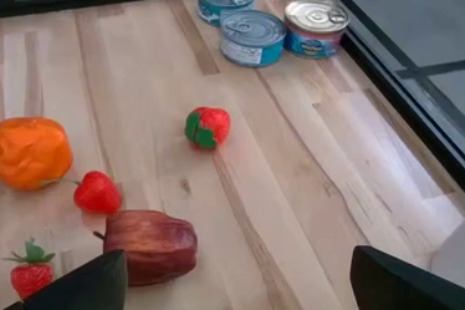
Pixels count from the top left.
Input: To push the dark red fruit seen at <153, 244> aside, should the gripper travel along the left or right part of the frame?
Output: left
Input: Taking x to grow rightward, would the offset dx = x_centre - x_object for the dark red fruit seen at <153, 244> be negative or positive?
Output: positive
